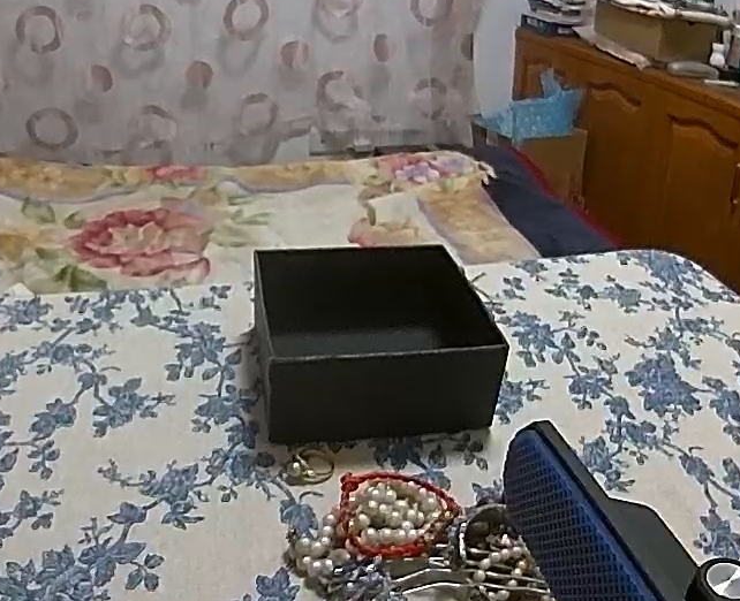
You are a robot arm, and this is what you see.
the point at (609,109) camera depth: 1.98 m
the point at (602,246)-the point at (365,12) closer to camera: the point at (602,246)
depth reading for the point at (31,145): 2.02 m
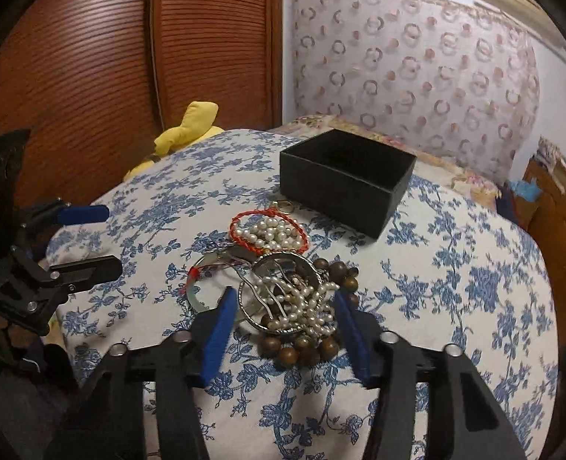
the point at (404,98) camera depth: 1.52 m
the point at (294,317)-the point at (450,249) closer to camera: the point at (294,317)
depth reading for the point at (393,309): 0.16 m
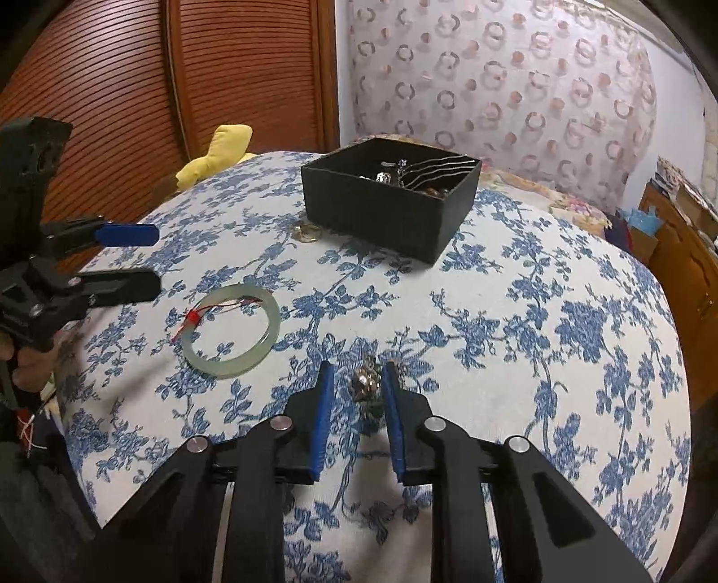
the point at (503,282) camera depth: 0.19 m
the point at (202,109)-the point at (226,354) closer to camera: the point at (226,354)
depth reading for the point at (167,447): 0.11 m
